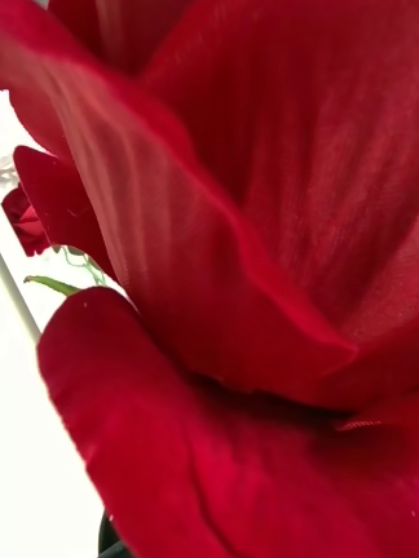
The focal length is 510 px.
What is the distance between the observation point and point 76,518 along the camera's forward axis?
576 millimetres

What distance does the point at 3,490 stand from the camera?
0.486 m

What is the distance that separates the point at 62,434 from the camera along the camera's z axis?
23.73 inches

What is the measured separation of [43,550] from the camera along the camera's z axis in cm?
50.9

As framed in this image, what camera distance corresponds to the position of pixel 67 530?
555 millimetres

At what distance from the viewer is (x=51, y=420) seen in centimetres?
59.1

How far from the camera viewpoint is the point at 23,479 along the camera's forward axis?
1.696 ft

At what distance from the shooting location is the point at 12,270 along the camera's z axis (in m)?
0.611
